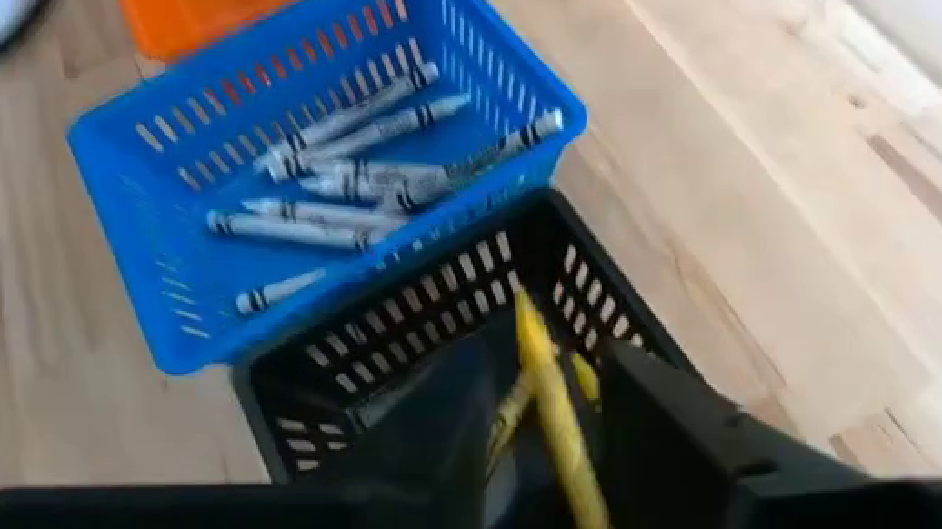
Do you know how wide the blue basket near (168, 142) is?
Answer: 15.2 centimeters
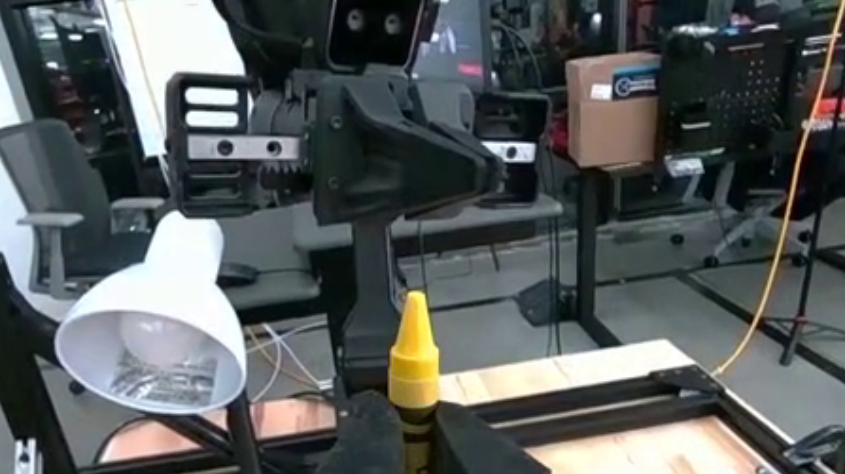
Do you know how wide the cardboard box is?
Answer: 29.2 centimeters
